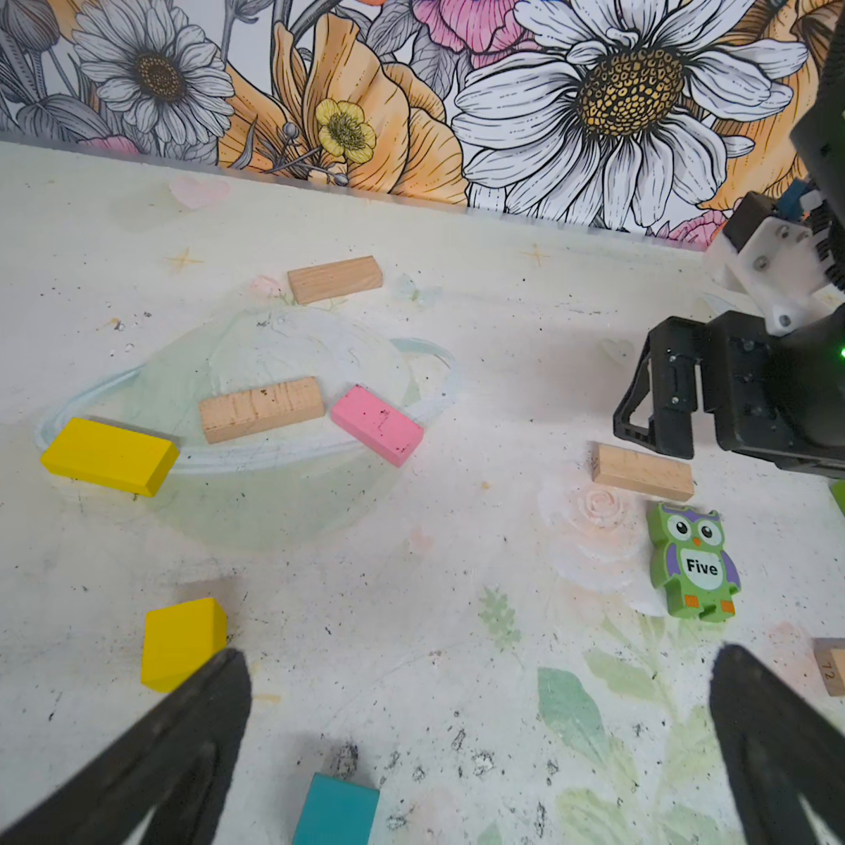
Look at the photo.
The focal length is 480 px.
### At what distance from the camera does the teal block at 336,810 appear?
0.202 m.

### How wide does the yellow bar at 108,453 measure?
0.034 m.

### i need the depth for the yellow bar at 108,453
0.281 m.

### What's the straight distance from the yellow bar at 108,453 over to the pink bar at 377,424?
0.156 m.

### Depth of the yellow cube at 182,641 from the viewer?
0.224 m.

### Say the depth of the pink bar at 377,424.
0.331 m.

